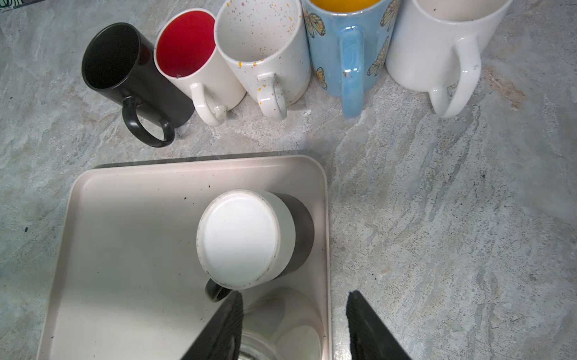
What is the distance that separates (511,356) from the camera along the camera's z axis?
18.9cm

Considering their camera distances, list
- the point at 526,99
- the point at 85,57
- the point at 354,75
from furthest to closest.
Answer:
the point at 85,57, the point at 526,99, the point at 354,75

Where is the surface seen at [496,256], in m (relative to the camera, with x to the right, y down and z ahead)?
(0.202, 0.070, 0.205)

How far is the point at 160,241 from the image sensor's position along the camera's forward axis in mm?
291

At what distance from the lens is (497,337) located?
193 mm

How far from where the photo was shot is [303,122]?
279 mm

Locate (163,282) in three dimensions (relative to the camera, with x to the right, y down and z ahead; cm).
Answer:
(-15.9, 12.2, 27.8)

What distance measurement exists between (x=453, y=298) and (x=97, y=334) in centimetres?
42.3

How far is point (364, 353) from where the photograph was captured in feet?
0.239

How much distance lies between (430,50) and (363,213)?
16.0 cm

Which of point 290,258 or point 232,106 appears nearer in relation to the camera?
point 290,258

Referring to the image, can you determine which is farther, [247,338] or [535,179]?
[535,179]

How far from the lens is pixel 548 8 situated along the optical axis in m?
0.235

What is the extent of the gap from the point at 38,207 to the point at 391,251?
0.529 metres

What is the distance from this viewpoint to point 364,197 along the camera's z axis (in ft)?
0.798

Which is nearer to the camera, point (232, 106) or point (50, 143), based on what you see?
point (232, 106)

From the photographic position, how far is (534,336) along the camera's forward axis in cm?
18.7

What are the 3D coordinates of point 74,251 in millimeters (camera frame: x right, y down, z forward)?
(-309, 97, 320)

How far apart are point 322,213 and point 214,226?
12.6 centimetres

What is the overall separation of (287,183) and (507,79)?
0.874ft

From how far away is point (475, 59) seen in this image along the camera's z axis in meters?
0.172

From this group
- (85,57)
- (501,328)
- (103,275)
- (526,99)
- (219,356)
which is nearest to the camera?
(219,356)

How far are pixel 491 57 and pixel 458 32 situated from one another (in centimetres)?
11.6
